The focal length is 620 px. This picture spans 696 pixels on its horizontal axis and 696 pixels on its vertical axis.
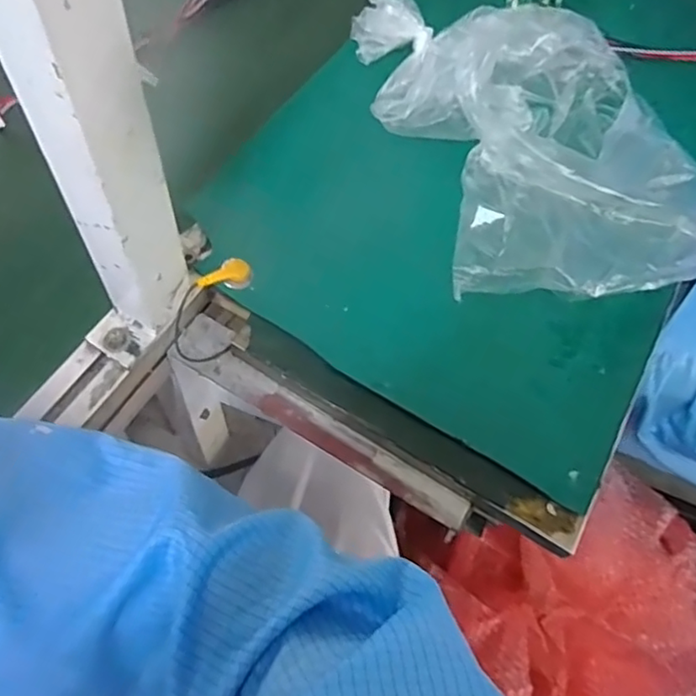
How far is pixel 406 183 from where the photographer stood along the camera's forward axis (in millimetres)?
510

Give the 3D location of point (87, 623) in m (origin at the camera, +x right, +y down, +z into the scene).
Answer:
(-0.121, 0.127, 0.287)

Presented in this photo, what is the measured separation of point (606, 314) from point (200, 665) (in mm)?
355

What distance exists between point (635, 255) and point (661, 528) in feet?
1.820

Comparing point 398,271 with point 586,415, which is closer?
point 586,415

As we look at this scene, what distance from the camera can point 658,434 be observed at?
75.8cm

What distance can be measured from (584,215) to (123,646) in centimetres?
40.6

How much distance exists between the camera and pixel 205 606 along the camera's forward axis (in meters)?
0.301

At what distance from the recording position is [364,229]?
1.605 ft

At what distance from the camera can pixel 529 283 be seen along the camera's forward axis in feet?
1.445

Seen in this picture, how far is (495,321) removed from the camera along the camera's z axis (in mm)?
466

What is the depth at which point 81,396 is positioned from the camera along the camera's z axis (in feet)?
1.314

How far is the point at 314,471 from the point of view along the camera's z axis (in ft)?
2.129

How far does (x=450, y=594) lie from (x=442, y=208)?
577 mm

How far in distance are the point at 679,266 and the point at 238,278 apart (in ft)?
1.099

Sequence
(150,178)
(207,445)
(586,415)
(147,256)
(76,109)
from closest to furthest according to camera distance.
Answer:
(76,109), (150,178), (147,256), (586,415), (207,445)

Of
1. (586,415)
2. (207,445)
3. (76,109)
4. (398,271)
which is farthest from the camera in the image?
(207,445)

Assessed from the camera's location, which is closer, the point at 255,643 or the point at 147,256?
the point at 255,643

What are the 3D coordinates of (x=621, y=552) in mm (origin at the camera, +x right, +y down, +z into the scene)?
(372, 277, 893)

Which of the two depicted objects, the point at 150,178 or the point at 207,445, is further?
the point at 207,445

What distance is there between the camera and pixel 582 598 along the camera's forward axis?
93.1cm

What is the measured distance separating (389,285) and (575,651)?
67.2cm

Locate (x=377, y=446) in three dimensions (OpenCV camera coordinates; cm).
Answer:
(2.0, 6.6, 42.9)
